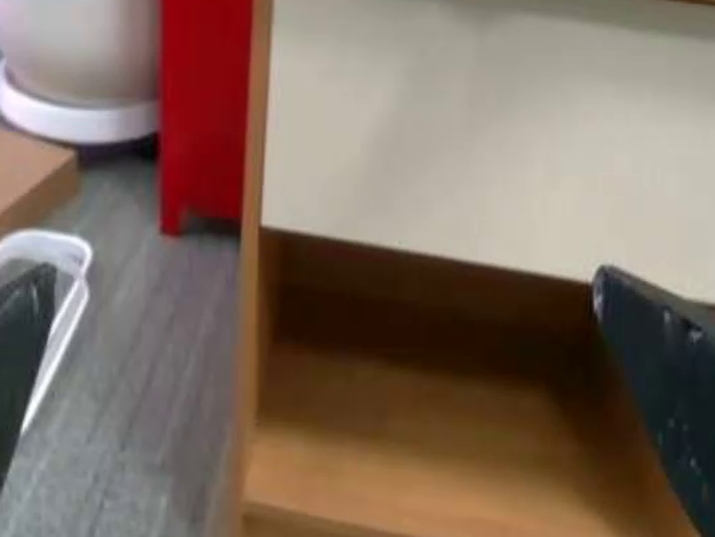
distance from camera to the spot at (172, 149) (cm): 93.7
the spot at (701, 487) camera distance (cm): 10.3
the spot at (294, 293) camera distance (cm): 80.5
more distant of the spot at (28, 305) / the spot at (61, 176): spot at (61, 176)
sensor-to-spot at (129, 319) distance (cm): 83.0
sensor-to-spot at (344, 295) distance (cm): 82.1
real distance the spot at (294, 293) to the spot at (701, 487) (cm): 71.4
